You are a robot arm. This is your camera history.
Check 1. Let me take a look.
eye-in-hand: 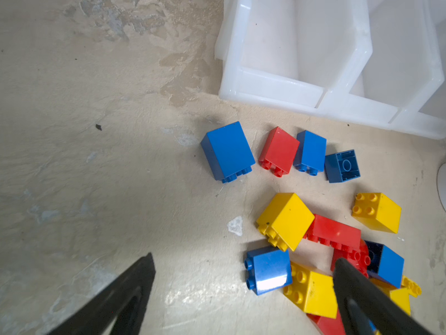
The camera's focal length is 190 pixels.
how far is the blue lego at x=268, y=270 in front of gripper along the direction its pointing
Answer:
5.2 cm.
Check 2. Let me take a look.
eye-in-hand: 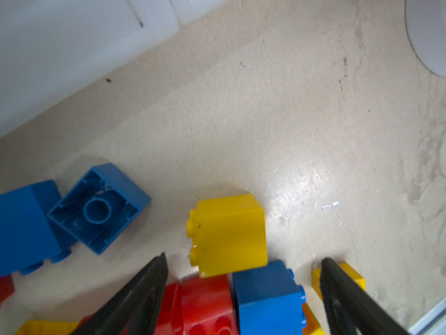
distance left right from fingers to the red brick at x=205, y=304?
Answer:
Left 2.4 cm.
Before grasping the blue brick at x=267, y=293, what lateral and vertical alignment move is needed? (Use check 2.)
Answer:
Right 1.5 cm and down 3.0 cm.
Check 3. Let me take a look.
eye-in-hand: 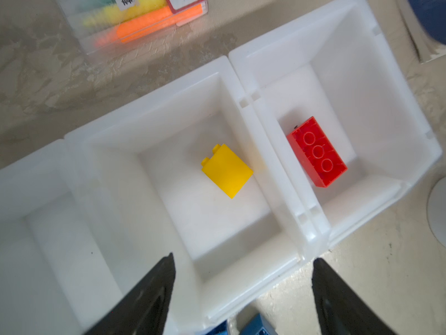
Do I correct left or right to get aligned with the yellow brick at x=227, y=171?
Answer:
Left.
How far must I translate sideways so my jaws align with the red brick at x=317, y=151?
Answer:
Right 8.0 cm.
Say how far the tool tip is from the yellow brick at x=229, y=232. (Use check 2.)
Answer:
1.9 cm.
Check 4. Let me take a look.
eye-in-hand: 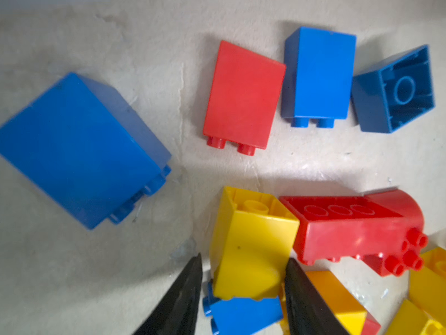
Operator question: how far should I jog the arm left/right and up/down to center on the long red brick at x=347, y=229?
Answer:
Right 5.3 cm and up 1.7 cm.
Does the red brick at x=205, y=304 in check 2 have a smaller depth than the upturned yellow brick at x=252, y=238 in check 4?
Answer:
Nope.
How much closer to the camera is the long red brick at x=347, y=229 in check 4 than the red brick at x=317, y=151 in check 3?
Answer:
10.4 cm.
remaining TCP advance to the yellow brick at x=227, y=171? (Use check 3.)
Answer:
9.2 cm.
